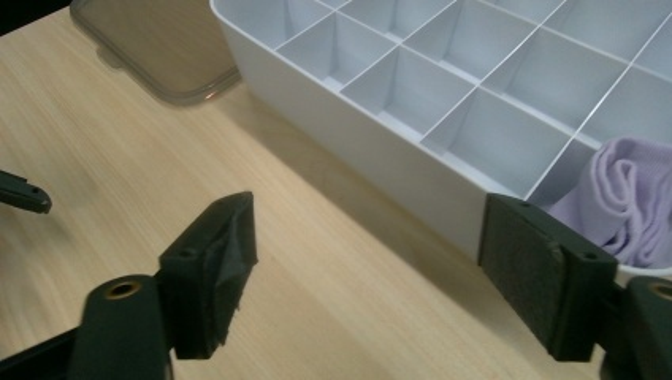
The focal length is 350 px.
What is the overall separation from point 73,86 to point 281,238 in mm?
248

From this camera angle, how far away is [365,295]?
20.6cm

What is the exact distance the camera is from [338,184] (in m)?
0.245

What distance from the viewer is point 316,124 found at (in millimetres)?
230

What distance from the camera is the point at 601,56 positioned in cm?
22.2

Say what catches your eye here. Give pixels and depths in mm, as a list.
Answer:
- lilac cloth [618, 190]: 157 mm

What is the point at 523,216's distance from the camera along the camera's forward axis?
0.277 feet

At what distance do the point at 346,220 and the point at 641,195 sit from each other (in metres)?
0.155

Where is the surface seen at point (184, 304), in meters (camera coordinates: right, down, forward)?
(-0.029, 0.022, 0.066)

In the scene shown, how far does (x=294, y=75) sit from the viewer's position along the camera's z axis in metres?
0.202

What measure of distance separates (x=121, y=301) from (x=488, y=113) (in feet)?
0.720

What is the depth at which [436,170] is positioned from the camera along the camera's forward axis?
0.542 feet

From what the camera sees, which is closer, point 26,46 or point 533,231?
point 533,231

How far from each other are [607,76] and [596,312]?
227mm

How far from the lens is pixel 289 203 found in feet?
0.784

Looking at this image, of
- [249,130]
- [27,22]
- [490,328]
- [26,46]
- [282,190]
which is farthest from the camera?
[27,22]

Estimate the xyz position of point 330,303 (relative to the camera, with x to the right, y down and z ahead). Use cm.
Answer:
(-0.3, 6.7, 20.5)

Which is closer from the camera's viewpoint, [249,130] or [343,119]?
[343,119]
